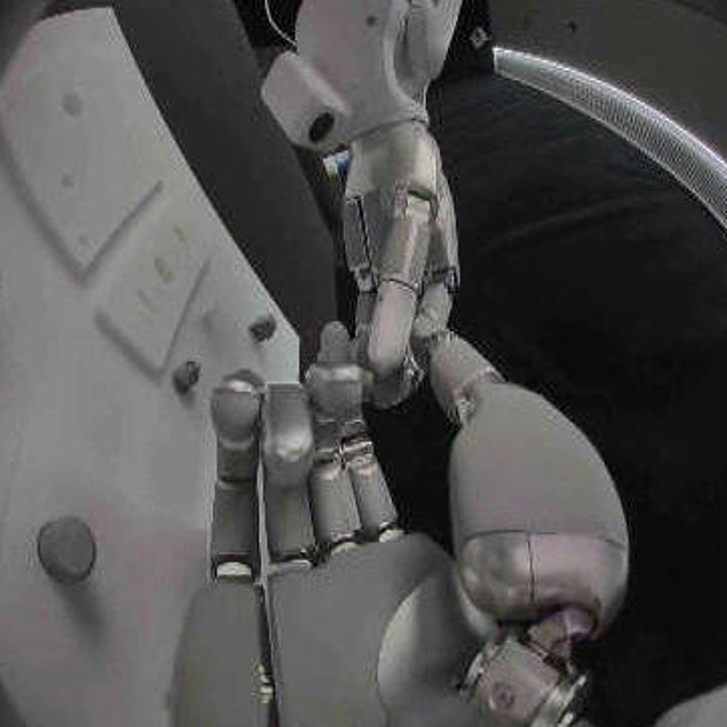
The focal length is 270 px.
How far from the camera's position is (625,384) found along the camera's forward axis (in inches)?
18.78

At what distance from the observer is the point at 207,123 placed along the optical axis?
0.819 ft

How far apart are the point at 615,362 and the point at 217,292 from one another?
83.6 cm

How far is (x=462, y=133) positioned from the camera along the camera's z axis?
4.149 feet

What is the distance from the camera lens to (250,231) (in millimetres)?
308

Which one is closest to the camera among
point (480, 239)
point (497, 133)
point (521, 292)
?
point (521, 292)

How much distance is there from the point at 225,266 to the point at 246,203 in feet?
0.362

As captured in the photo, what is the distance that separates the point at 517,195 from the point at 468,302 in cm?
50.2

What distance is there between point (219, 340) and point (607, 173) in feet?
4.760

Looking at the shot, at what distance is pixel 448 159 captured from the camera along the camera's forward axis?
3.890 ft

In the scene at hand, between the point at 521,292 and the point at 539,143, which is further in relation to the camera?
the point at 539,143

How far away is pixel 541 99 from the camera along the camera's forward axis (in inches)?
47.21

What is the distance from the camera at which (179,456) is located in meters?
0.144

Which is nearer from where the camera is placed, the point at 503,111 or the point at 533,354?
the point at 533,354

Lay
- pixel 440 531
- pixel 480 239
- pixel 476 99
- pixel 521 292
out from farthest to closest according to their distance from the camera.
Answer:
1. pixel 476 99
2. pixel 480 239
3. pixel 521 292
4. pixel 440 531

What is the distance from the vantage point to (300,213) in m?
0.524

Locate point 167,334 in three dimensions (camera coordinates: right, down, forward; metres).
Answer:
(-0.128, -0.016, 0.153)

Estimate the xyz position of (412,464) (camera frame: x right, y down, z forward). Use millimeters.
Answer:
(121, 205, 655)

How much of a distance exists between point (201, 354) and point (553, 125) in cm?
176.5

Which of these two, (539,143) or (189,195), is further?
(539,143)

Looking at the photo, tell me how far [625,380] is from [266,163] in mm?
887

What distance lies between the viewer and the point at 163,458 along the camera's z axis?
13.2cm

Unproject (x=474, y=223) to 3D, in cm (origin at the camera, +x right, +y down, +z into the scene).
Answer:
(41.0, -43.1, 92.0)
